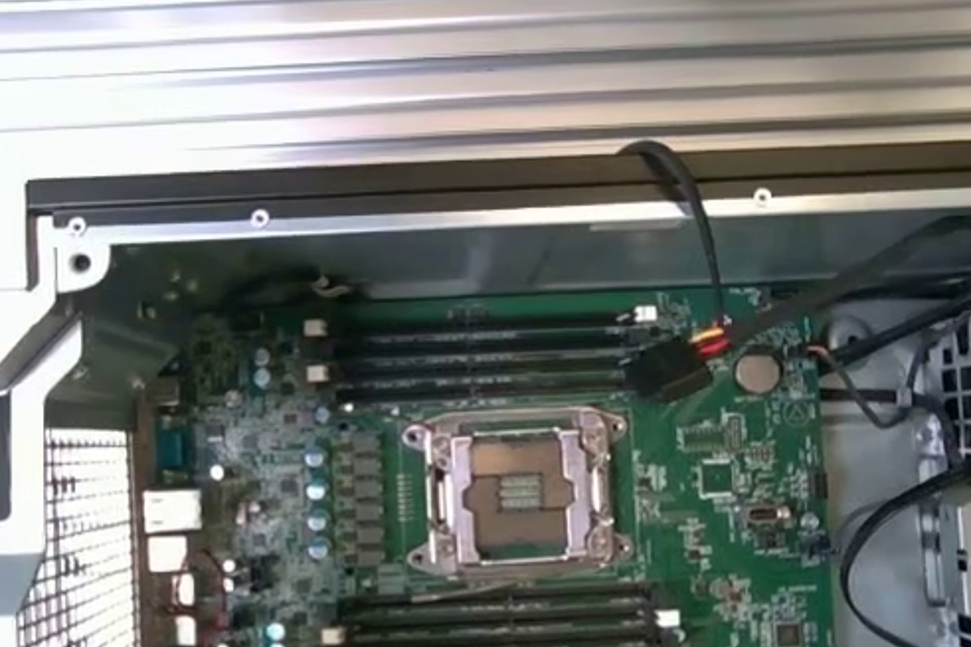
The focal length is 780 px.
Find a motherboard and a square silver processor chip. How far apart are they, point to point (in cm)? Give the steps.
Motherboard: at (447, 503), depth ≈ 35.6 cm
Square silver processor chip: at (519, 475), depth ≈ 35.9 cm
Offset in the image plane ≈ 3.5 cm
Depth offset = 35.9 - 35.6 = 0.3 cm
Total distance = sqrt(offset in the image plane^2 + depth offset^2) = sqrt(3.5^2 + 0.3^2) = 3.5 cm
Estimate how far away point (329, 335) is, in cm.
35.6
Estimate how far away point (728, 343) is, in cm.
22.9
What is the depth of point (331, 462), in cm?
36.0
